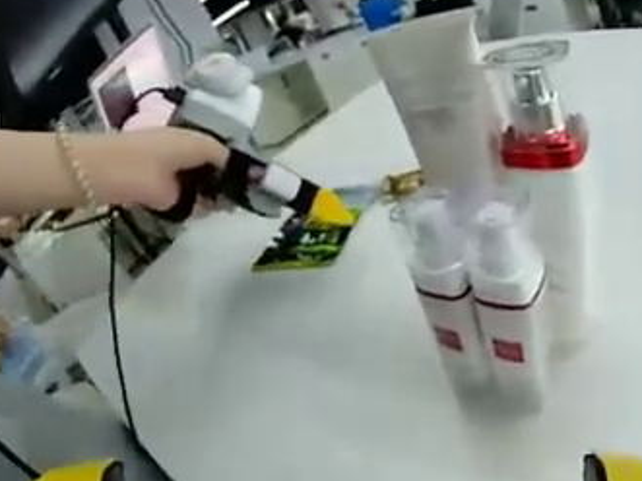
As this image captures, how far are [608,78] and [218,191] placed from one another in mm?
595

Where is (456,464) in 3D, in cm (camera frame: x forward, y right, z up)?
(18.3, 7.0, -11.6)

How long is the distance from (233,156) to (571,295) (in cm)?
27.9

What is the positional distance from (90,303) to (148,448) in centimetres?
151.0

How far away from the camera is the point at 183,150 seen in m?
0.316

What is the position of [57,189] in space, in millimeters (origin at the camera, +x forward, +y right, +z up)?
(250, -189, 41)

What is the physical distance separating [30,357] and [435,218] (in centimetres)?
148.3

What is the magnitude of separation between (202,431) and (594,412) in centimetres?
27.4

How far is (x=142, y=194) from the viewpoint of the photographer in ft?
0.987

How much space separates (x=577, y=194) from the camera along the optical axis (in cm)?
15.3

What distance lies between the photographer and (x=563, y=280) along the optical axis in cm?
18.0

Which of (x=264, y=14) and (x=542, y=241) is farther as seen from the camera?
(x=264, y=14)

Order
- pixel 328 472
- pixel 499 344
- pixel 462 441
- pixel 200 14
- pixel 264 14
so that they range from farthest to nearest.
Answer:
pixel 264 14
pixel 200 14
pixel 328 472
pixel 462 441
pixel 499 344

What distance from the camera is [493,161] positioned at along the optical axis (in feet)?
0.595

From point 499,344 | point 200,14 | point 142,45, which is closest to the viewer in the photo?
point 499,344

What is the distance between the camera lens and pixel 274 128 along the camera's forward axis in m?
3.805

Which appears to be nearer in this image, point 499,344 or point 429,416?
point 499,344

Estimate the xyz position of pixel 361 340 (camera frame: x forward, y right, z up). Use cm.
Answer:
(29.5, 3.0, -7.3)

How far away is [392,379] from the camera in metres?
0.252

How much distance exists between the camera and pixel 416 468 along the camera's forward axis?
192 mm

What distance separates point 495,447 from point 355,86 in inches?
115.31

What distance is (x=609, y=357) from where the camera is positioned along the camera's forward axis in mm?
185

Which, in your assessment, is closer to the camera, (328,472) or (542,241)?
(542,241)
